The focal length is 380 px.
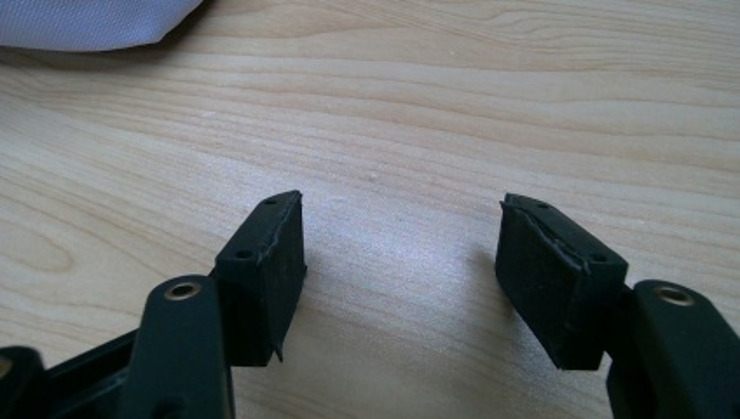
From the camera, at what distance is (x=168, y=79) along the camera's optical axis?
14.5 centimetres

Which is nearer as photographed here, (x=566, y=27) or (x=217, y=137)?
(x=217, y=137)

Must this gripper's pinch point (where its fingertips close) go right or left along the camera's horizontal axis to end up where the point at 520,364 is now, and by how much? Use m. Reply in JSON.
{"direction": "right", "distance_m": 0.029}

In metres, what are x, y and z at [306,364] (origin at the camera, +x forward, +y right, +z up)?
(0.095, -0.016, -0.039)

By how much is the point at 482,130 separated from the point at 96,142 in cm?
13.3

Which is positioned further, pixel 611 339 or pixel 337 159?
pixel 337 159

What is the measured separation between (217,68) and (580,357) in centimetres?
15.0

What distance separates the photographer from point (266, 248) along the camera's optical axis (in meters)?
0.07

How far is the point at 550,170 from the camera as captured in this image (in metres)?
0.12

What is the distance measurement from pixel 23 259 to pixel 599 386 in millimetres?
158

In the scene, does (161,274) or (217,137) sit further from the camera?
(217,137)

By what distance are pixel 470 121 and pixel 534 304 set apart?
77mm

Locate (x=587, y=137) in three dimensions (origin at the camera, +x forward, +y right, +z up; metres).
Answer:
(0.131, 0.076, 0.025)

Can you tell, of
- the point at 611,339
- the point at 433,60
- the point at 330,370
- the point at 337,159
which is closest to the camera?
the point at 611,339

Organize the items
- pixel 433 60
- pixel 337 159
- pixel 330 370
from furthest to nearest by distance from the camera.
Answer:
pixel 433 60 → pixel 337 159 → pixel 330 370

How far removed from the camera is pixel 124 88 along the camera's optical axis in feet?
0.47

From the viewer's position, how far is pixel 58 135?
0.429 ft

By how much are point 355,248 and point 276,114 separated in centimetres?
6.0

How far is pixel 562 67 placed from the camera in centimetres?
14.9

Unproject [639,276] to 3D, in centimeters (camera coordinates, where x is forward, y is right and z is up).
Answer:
(10.6, 7.6, -1.9)

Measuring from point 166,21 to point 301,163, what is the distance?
0.08 m

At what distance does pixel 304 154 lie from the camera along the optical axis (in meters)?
0.13

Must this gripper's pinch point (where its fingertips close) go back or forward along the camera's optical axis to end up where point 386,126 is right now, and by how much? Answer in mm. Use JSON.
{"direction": "forward", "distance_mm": 21}

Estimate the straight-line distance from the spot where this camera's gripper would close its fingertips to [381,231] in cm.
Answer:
0.5

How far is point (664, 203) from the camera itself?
0.12m

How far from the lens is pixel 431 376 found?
93 millimetres

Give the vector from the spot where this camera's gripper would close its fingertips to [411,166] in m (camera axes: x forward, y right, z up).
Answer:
(0.012, 0.005, 0.020)
